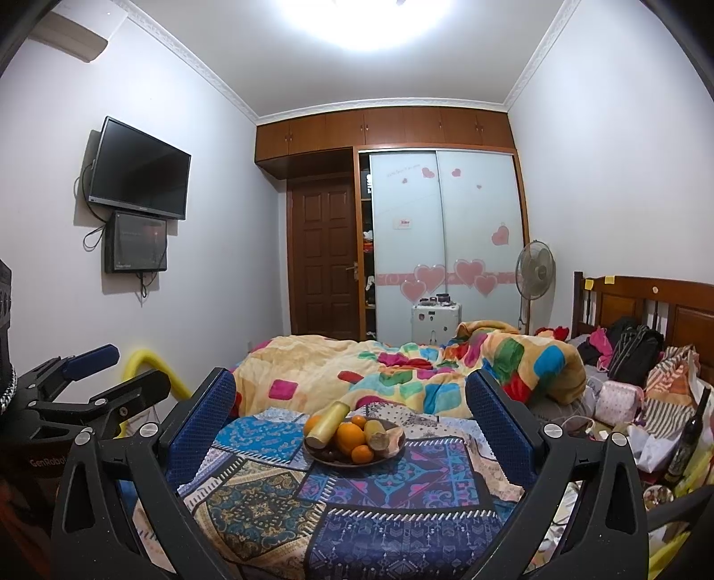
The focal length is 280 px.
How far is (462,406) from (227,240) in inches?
80.22

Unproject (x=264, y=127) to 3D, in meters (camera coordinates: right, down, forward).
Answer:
(-0.879, -1.758, 2.401)

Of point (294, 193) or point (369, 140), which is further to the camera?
point (294, 193)

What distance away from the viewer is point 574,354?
23.07 inches

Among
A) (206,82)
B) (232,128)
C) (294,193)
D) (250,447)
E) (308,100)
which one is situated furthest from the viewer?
(294,193)

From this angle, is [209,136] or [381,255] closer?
[209,136]

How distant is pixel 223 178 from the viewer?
76.32 inches

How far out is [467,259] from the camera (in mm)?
2198

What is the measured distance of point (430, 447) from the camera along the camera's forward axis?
0.46 meters

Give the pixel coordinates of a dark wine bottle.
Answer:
(687, 442)

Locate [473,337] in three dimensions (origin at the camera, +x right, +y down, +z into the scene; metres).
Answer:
(0.546, 0.180, 1.114)

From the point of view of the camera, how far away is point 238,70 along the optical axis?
1507mm

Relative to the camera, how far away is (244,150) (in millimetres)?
2220

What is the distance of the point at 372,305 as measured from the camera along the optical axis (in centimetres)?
242.1

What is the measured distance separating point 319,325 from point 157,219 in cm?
214.3

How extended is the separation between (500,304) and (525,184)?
1.12 metres

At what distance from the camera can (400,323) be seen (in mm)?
2339

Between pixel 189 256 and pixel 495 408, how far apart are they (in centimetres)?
189.6
